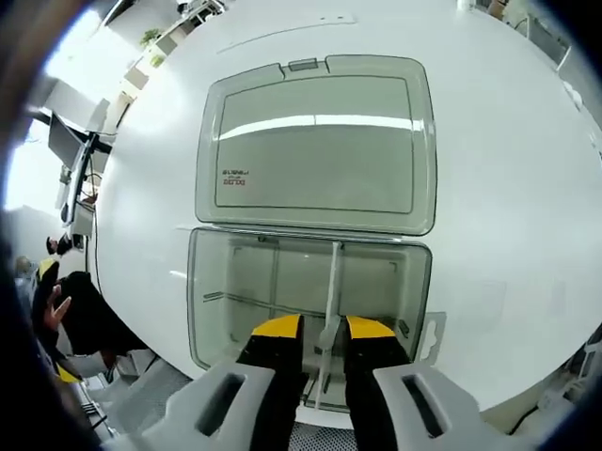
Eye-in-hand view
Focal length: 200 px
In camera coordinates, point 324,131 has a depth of 11.4 cm.
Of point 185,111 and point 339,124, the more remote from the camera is point 185,111.
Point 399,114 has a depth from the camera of 10.0 cm.
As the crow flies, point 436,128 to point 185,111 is 35.7 cm.
